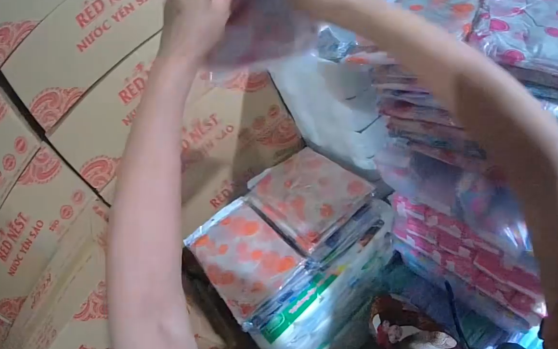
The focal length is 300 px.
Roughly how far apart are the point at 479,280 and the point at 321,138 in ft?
1.810

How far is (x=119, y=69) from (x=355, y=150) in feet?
1.994

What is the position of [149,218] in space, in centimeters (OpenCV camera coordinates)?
(-9.8, 3.1, 20.4)

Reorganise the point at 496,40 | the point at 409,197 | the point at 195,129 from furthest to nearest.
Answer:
the point at 195,129
the point at 409,197
the point at 496,40

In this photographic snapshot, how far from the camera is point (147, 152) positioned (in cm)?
21.1

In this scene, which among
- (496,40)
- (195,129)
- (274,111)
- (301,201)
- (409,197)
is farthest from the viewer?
(274,111)

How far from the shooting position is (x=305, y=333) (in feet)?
2.183

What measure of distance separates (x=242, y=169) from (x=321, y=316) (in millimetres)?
489

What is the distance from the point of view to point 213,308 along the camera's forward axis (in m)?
0.837

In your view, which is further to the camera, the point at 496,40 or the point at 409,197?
the point at 409,197

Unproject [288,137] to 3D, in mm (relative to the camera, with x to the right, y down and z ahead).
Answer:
(29, -117, 943)

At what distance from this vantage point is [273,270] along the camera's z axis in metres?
0.644

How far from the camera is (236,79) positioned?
0.787m

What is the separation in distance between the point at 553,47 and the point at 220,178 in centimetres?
86.2

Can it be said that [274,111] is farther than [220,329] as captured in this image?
Yes

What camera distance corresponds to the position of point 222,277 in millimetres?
667

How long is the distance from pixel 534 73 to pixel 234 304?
0.692m

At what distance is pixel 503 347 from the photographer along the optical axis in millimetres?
281

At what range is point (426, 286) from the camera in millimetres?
647

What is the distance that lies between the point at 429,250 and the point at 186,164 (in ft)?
2.176

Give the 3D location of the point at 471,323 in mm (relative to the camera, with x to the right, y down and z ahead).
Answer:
(419, 335, 494)

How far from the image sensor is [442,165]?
433 mm
